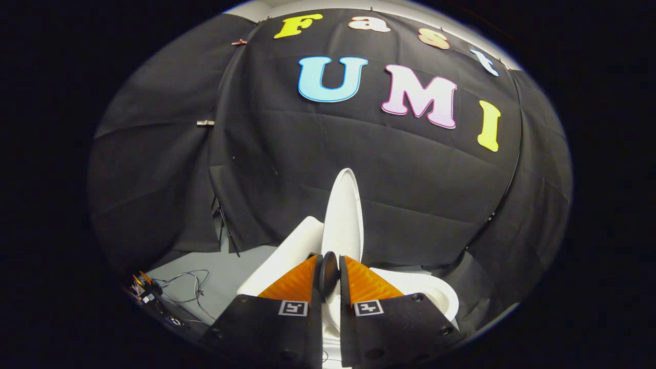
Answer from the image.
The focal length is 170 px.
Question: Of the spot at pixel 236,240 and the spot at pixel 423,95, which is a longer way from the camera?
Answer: the spot at pixel 236,240

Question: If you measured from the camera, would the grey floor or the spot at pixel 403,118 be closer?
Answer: the spot at pixel 403,118

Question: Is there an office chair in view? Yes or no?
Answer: no

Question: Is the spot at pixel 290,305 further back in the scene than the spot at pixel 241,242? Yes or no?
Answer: no

